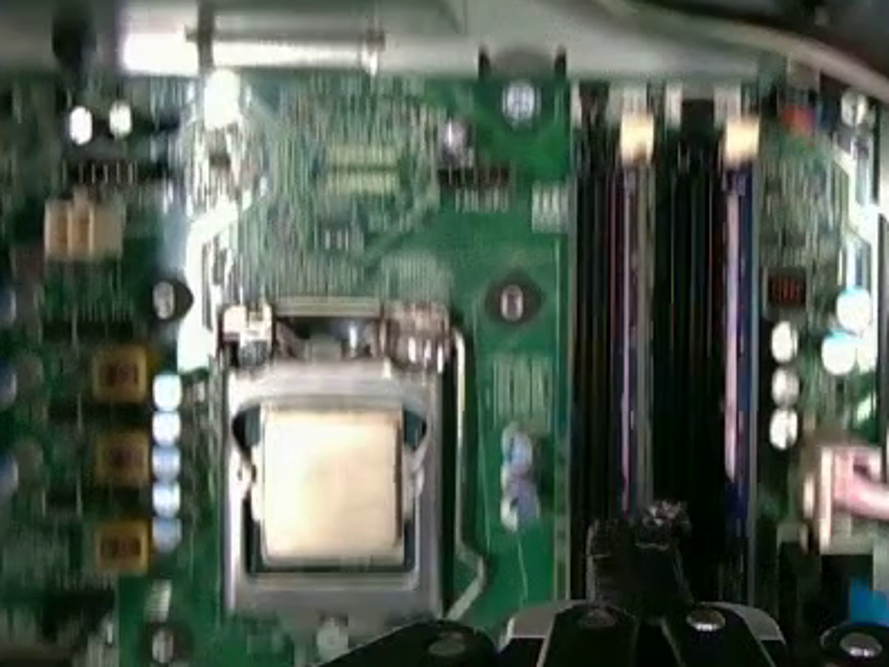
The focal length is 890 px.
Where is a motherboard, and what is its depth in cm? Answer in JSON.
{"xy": [263, 369], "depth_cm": 18.7}
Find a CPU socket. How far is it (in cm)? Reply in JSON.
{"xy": [335, 380], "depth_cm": 18.7}
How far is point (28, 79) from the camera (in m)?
0.19
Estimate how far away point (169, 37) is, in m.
0.20
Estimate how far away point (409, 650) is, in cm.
9.7
